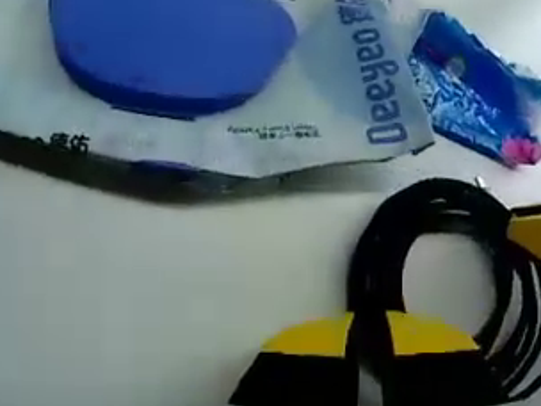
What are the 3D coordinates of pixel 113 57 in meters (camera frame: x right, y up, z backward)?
(-0.058, 0.047, -0.117)

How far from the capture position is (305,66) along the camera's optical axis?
15.3 centimetres

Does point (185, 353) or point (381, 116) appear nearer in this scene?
point (185, 353)

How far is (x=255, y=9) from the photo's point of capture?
150 millimetres

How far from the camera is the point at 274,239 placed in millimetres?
132

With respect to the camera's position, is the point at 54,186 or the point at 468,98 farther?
the point at 468,98

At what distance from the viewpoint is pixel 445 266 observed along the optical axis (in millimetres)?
156

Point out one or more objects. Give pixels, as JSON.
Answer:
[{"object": "round white table", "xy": [22, 278]}]

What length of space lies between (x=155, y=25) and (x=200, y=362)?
116 millimetres

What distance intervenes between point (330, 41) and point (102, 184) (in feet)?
0.370

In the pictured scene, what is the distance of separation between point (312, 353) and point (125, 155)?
75mm

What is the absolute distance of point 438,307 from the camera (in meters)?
0.146

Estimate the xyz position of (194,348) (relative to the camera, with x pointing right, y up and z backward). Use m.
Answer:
(-0.025, -0.044, -0.109)

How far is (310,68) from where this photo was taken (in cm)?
15.3

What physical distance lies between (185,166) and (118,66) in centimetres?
4.4

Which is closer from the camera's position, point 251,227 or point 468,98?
point 251,227

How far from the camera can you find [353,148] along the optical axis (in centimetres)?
13.8

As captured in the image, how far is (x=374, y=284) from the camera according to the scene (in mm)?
132
